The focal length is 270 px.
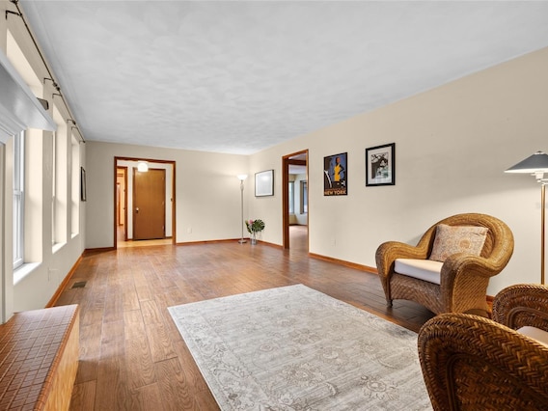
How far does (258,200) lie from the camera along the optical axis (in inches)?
278

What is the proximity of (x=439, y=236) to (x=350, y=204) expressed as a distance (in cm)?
168

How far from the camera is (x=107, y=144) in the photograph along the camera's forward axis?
5764 mm

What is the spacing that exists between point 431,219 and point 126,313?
3.44 metres

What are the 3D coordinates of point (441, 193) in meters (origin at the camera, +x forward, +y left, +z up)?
(3.22, -1.92, 0.14)

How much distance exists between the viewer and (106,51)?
232cm

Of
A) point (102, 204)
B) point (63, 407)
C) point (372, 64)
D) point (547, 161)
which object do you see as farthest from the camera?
point (102, 204)

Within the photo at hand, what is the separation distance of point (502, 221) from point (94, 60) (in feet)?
13.5

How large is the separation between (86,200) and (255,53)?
4987 millimetres

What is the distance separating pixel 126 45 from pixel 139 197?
238 inches

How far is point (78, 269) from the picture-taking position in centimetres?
399

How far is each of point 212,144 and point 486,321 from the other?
5.95 m

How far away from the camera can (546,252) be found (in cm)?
249

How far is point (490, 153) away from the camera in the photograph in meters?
2.83

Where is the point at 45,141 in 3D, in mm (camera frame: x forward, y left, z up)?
(2346, 2063, 579)

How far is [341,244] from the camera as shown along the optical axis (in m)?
4.55

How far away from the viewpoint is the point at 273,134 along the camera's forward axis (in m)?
5.35

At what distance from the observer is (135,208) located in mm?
7467

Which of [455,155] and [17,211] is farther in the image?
[455,155]

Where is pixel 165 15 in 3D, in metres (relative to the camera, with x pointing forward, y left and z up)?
(1.90, 0.78, 1.36)

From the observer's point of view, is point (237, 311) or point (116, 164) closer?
point (237, 311)

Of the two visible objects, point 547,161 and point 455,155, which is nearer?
point 547,161

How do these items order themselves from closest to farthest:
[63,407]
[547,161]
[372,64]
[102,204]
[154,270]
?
[63,407], [547,161], [372,64], [154,270], [102,204]
